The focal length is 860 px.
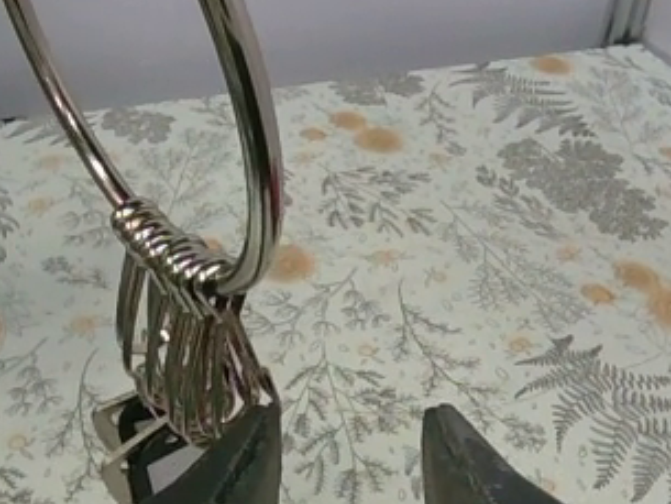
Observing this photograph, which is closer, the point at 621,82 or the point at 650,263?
the point at 650,263

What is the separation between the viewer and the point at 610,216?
2.113 ft

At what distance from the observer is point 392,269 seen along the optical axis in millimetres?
579

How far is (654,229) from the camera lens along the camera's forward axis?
63.4cm

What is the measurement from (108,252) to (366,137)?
0.244 metres

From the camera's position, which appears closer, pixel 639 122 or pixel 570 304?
pixel 570 304

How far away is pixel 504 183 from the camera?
0.674 meters

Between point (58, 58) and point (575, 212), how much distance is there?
0.462 metres

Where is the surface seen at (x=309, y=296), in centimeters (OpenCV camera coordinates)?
(-1.7, 2.9, 55.4)

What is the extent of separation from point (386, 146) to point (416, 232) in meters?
0.118

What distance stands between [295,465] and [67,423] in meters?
0.126

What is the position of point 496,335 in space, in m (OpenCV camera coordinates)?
(0.100, 0.052, 0.533)

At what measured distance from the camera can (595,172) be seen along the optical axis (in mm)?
693

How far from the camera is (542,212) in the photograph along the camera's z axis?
2.116 feet

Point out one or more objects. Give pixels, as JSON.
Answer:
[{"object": "ring", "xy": [245, 108]}]

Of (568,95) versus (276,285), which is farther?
(568,95)

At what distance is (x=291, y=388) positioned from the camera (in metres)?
0.488

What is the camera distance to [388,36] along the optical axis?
0.872 m
